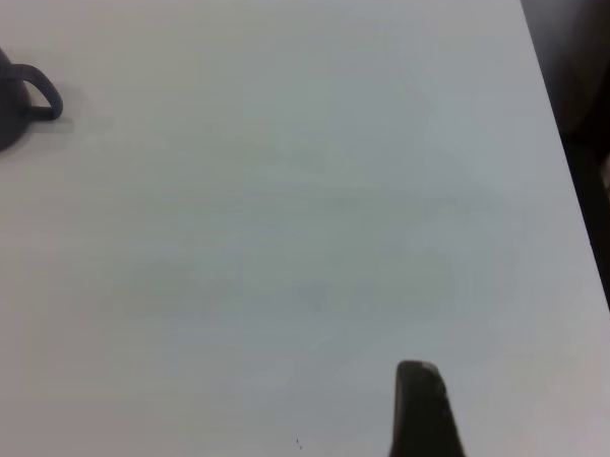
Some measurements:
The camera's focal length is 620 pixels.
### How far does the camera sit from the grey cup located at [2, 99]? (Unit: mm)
515 mm or so.

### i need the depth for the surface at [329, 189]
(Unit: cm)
Maybe 55.0 cm.

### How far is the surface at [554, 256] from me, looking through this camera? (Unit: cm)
Around 52.4 cm.

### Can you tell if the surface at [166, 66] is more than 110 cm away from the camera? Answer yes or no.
no

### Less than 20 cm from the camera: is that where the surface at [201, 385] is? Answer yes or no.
no

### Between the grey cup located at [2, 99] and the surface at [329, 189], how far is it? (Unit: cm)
Around 28.3 cm, point to point.

